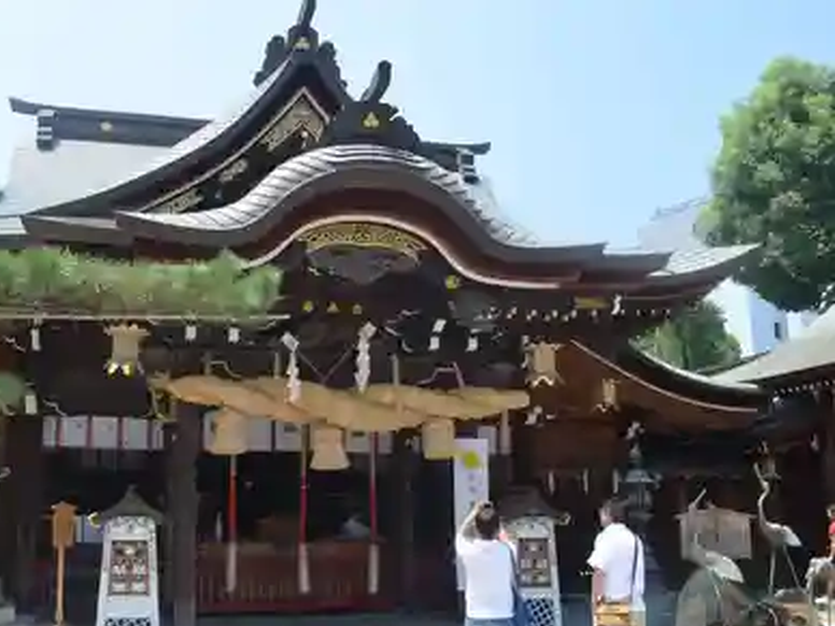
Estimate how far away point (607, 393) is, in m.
10.80
